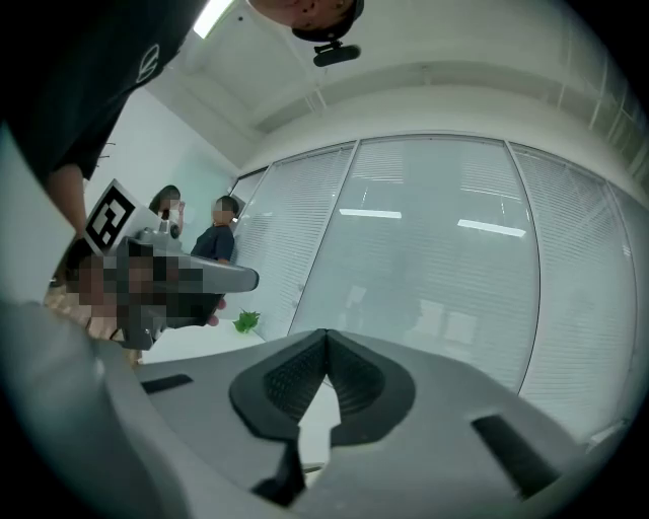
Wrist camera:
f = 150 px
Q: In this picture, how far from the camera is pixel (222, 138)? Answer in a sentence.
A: It's roughly 1926 millimetres from the lens.
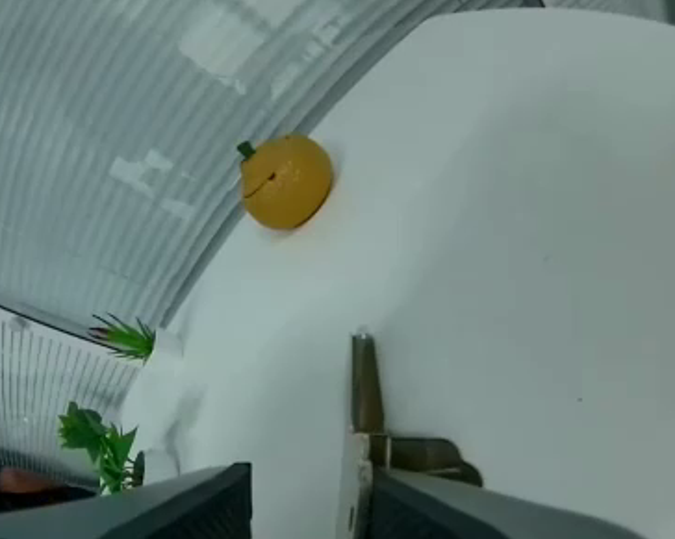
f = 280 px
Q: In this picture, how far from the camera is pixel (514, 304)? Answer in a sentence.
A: It's roughly 114 millimetres from the lens.
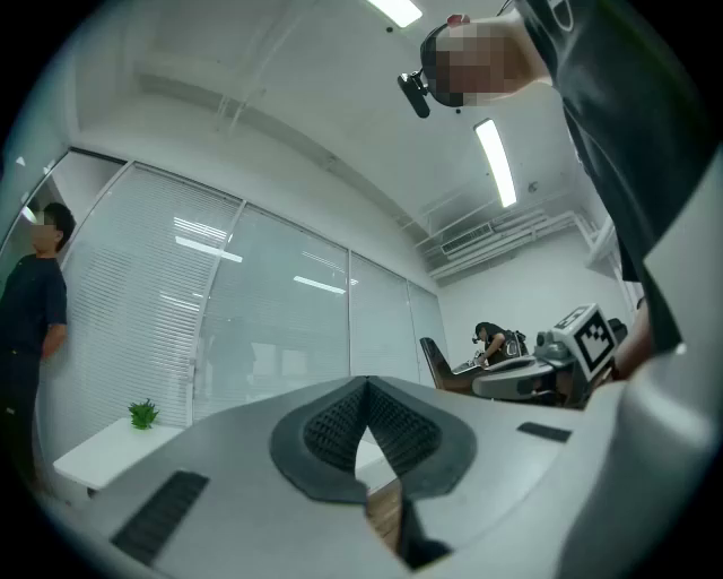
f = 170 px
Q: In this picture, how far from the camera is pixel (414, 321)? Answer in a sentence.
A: It's roughly 2334 millimetres from the lens.
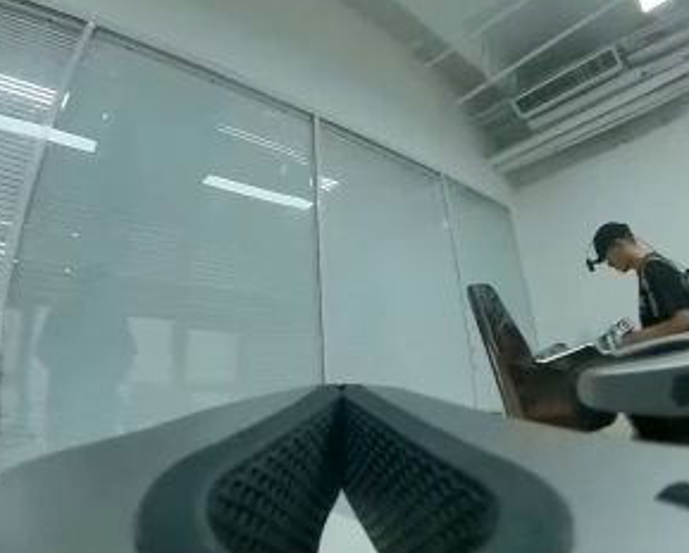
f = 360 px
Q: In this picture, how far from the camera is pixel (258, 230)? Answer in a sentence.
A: It's roughly 1411 millimetres from the lens.
